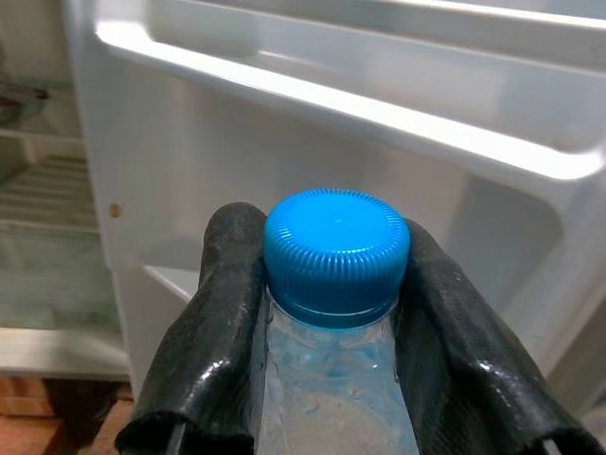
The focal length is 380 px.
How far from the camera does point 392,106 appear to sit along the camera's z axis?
0.617 ft

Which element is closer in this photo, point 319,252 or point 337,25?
point 319,252

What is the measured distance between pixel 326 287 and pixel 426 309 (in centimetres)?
1.8

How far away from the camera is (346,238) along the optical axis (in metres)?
0.07

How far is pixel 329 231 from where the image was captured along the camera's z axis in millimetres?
72

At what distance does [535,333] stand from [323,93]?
0.16m

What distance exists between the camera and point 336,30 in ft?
0.62

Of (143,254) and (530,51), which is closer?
(530,51)

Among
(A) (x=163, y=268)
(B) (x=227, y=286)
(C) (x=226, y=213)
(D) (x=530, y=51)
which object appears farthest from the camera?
(A) (x=163, y=268)

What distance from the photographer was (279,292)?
0.07m

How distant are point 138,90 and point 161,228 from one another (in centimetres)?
14.3

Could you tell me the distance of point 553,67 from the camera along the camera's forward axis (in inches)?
5.55

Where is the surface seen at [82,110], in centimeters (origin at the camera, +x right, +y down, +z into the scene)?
(-17.7, -9.3, 31.1)

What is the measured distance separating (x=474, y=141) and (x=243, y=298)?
140 mm

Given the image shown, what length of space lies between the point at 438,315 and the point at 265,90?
182mm

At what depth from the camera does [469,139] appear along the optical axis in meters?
0.16

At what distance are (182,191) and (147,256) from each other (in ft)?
0.25

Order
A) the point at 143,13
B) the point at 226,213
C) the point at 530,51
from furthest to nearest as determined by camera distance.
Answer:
the point at 143,13, the point at 530,51, the point at 226,213

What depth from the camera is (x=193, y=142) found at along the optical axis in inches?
14.03

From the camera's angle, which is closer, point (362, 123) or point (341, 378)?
point (341, 378)

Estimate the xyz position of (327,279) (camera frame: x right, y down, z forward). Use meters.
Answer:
(0.005, 0.010, 0.067)

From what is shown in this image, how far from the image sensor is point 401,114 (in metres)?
0.18

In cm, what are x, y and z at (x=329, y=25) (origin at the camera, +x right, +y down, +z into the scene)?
(1.5, -9.9, 18.9)
